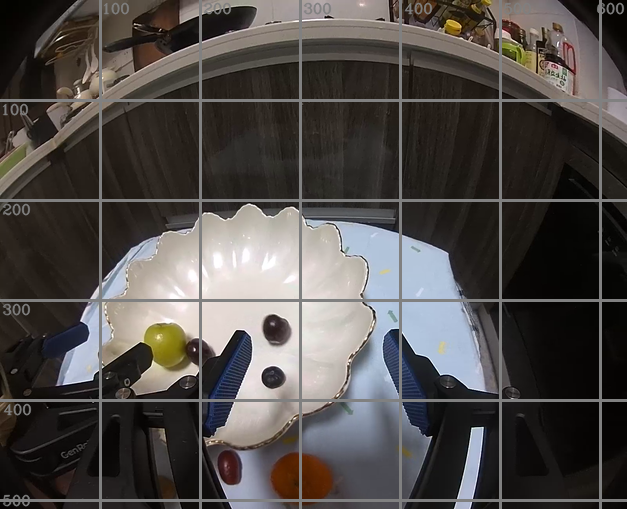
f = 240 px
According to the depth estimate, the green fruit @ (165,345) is 19 cm from the camera.
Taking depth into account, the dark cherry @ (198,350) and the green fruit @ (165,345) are 3 cm apart.
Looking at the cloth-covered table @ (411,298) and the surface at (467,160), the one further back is the surface at (467,160).
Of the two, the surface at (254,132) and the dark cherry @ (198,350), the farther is the surface at (254,132).
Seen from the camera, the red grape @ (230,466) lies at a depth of 14 cm.
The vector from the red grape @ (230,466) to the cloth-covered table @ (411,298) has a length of 26 cm.
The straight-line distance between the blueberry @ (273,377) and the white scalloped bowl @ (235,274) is 15 cm.
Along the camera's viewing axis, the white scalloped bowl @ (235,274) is 30 cm out.
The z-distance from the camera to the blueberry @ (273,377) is 20 cm.
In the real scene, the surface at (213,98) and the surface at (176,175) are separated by 20 cm, point to point.
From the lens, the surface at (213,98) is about 33 cm away.
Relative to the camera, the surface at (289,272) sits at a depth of 29 cm.
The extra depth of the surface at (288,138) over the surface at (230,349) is 30 cm.
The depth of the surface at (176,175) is 45 cm.
